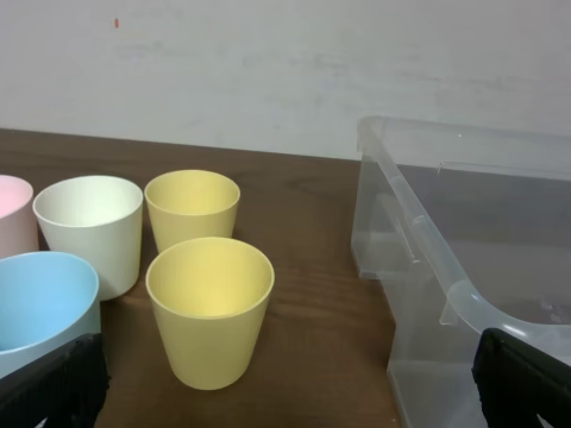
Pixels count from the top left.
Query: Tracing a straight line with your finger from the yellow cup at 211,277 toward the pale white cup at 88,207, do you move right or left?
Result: left
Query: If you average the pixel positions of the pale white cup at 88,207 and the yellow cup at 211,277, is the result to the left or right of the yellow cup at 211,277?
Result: left
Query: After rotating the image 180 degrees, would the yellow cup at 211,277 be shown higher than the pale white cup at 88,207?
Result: yes
